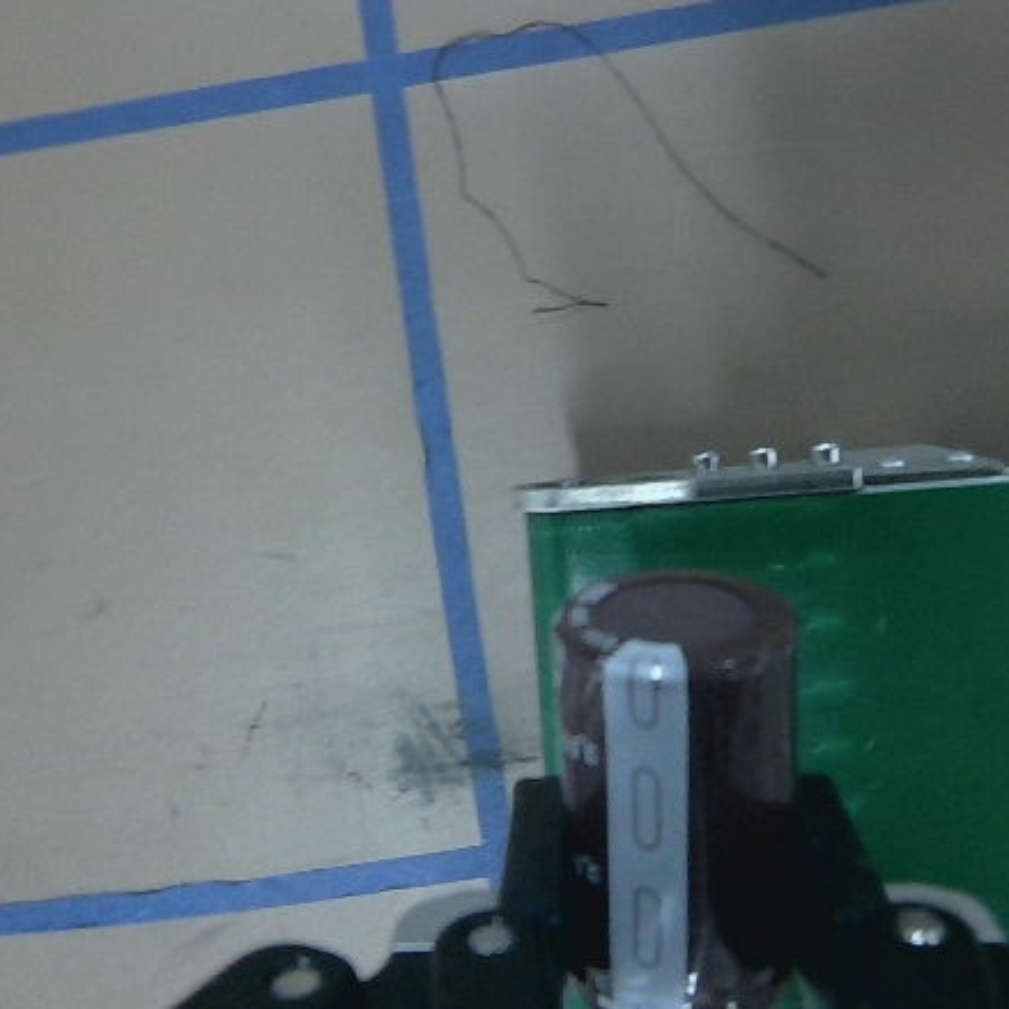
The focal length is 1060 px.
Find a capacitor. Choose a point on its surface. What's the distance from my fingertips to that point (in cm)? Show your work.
Where the fingertips would meet: at (669, 843), depth ~ 16.0 cm
Capacitor: at (711, 635), depth ~ 13.2 cm
Ahead = object depth - fingertip depth = 13.2 - 16.0 = -2.8 cm
Right of the fingertips ~ 0.3 cm
Down from the fingertips ~ -3.6 cm
Distance = sqrt(ahead**2 + right**2 + down**2) = sqrt((-2.8)**2 + 0.3**2 + (-3.6)**2) = 4.6 cm
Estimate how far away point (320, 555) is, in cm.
32.7
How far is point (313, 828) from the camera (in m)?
0.332
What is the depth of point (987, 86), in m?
0.310
